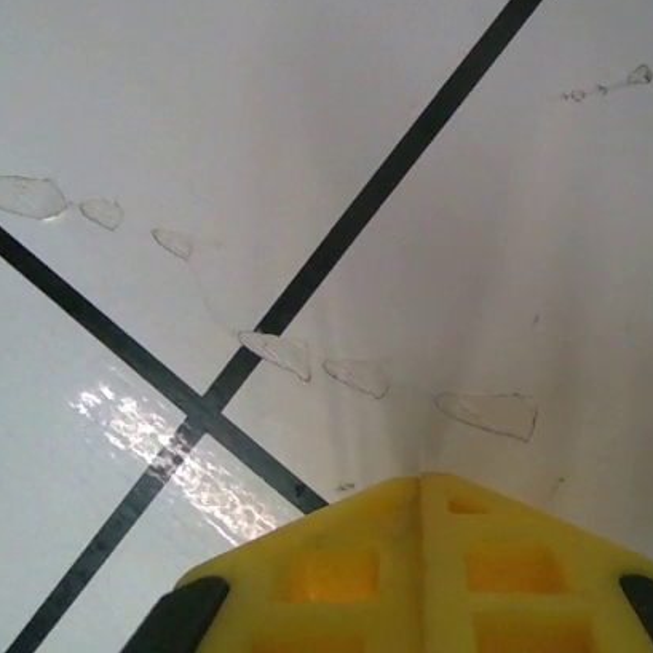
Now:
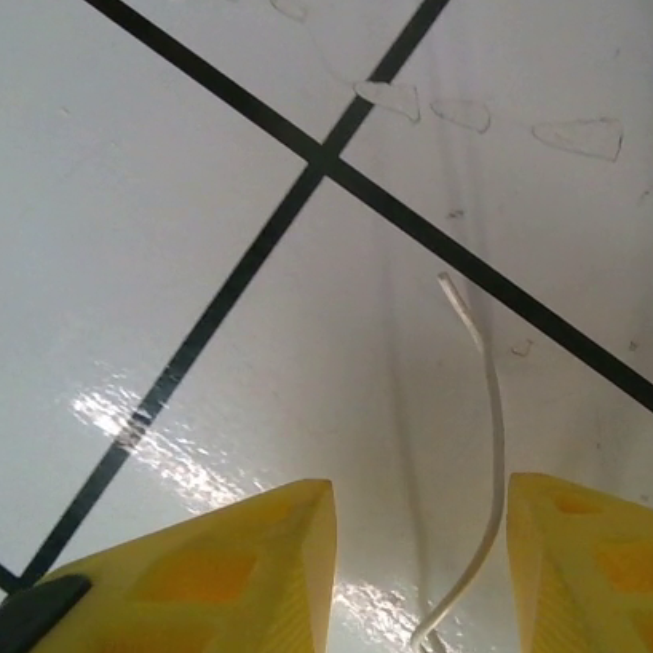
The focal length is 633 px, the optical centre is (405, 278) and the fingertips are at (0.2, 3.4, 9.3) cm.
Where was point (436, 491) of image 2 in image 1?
out of view
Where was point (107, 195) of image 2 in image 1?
out of view
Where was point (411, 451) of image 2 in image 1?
out of view
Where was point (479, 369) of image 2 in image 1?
out of view
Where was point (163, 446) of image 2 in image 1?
out of view
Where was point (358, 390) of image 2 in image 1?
out of view
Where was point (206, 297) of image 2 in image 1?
[72, 554]
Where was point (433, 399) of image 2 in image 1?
out of view
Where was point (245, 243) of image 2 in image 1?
[118, 495]
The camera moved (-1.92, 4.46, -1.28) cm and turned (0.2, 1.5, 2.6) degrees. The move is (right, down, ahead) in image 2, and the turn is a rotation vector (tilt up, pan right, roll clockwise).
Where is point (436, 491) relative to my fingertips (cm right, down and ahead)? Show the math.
Same point in image 1: out of view, so can't triangulate
Estimated depth ≈ 11.3 cm
Right of the camera = (x - centre x) * depth / focal length = (436 - 405) * 11.3 / 633 = 0.6 cm
Down from the camera = (y - centre y) * depth / focal length = (491 - 278) * 11.3 / 633 = 3.8 cm
From the fingertips = (right, down, depth) - fingertips = (0.6, 3.8, 11.3) - (0.2, 3.4, 9.3) = (0.4, 0.4, 2.0) cm
Between the fingers? no
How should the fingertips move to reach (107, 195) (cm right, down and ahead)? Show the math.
Same point in image 1: out of view, so can't triangulate
Estimated depth ≈ 11.5 cm
Right of the camera = (x - centre x) * depth / focal length = (107 - 405) * 11.5 / 633 = -5.4 cm
Down from the camera = (y - centre y) * depth / focal length = (195 - 278) * 11.5 / 633 = -1.5 cm
From the fingertips = (right, down, depth) - fingertips = (-5.4, -1.5, 11.5) - (0.2, 3.4, 9.3) = (-5.6, -4.9, 2.2) cm
Between the fingers? no
